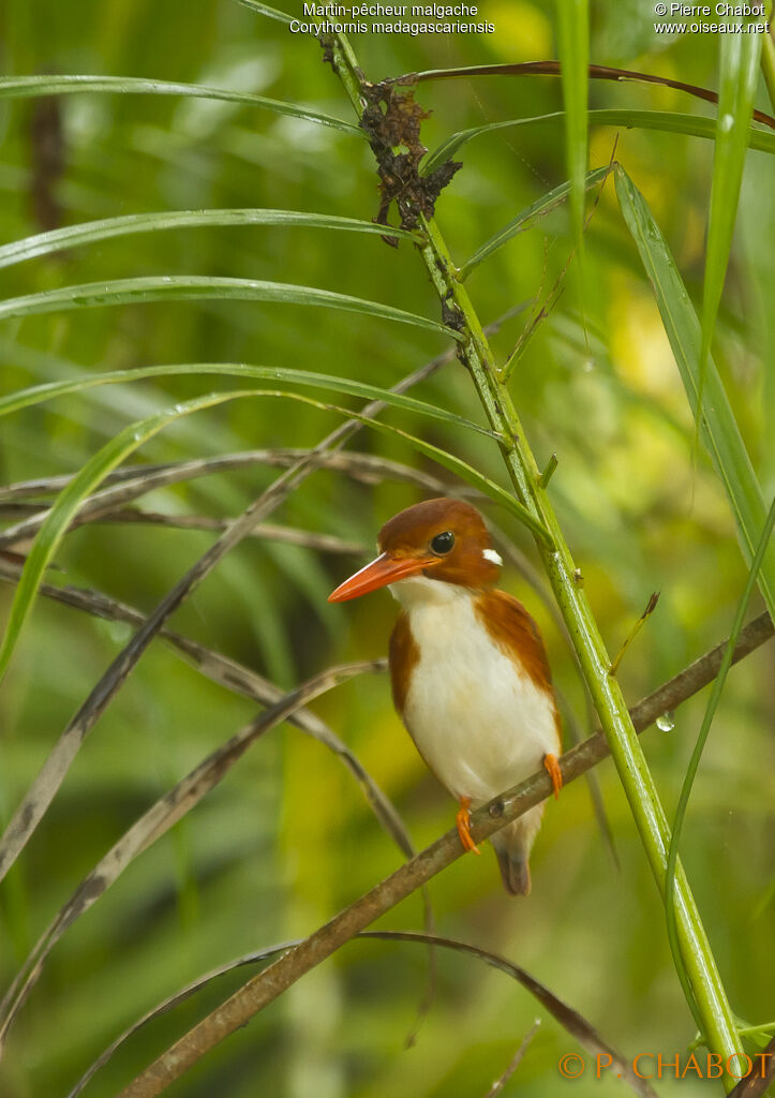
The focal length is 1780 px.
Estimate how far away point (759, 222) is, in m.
0.590
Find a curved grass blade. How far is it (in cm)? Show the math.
Pixel: (699, 753)
Edge pixels: (699, 1025), (774, 499)
Span in the image = √((774 − 699)² + (1025 − 499)²) = 531 px
Physical span ≈ 15.2 cm
Depth = focal length × physical span / span in the image = 1780 × 15.2 / 531 = 51.0 cm
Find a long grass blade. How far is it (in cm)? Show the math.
Pixel: (728, 169)
Edge pixels: (701, 390), (744, 34)
Span in the image = √((744 − 701)² + (390 − 34)²) = 359 px
Physical span ≈ 9.4 cm
Depth = focal length × physical span / span in the image = 1780 × 9.4 / 359 = 46.6 cm
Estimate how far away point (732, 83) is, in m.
0.464
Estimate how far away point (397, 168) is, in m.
0.550
